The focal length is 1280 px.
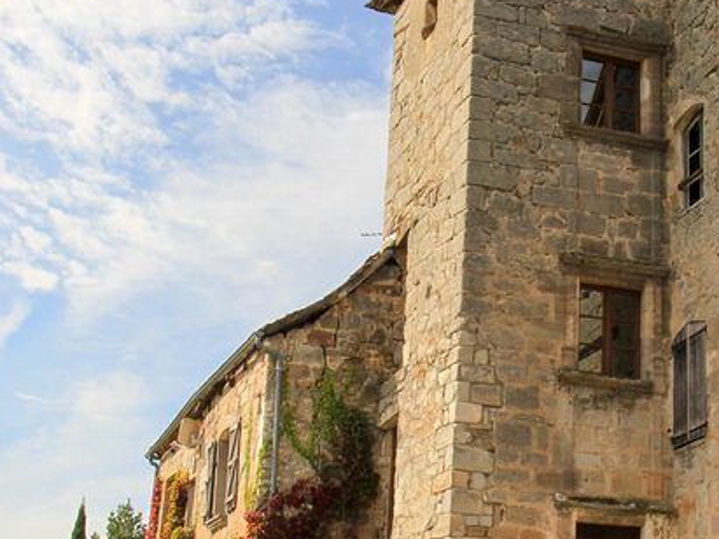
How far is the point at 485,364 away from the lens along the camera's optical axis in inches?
558

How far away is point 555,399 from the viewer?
1424cm

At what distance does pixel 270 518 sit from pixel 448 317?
11.7 feet

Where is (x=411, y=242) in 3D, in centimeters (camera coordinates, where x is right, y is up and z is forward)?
(69, 35, 1656)

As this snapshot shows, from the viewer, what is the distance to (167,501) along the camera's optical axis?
25.2 metres

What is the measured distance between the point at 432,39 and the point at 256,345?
4.77 metres

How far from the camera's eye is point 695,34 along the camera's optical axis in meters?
15.3

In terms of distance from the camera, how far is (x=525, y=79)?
1550cm

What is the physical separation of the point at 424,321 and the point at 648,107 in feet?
12.8

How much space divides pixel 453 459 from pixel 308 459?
10.7ft

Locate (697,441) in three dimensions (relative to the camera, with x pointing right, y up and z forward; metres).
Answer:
(3.69, -1.88, 13.60)

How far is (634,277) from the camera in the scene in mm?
14923

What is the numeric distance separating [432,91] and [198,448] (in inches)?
349

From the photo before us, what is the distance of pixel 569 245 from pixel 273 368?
4300 mm

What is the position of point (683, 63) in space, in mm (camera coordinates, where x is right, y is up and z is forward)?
(3988, 2545, 15544)

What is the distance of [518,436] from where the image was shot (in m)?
14.0

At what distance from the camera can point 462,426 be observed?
45.4ft

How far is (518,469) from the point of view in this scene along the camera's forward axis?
1383 centimetres
